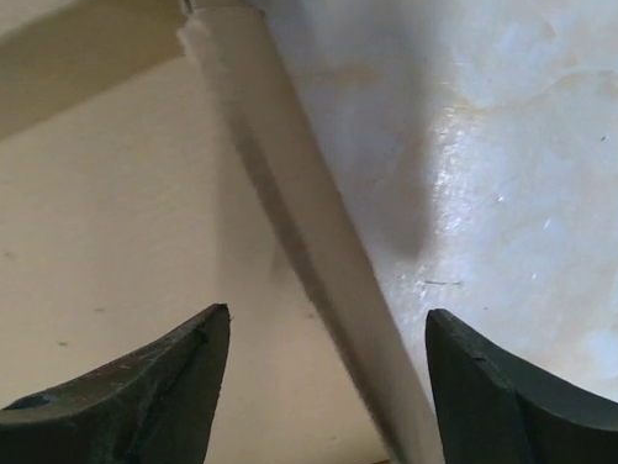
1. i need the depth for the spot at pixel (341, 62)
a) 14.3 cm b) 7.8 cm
a) 14.3 cm
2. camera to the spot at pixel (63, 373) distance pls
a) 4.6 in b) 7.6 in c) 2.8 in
b) 7.6 in
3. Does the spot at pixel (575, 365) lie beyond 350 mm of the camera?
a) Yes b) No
b) No
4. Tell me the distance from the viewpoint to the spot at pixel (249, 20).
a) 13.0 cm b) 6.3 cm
a) 13.0 cm
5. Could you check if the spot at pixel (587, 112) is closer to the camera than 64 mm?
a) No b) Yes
a) No
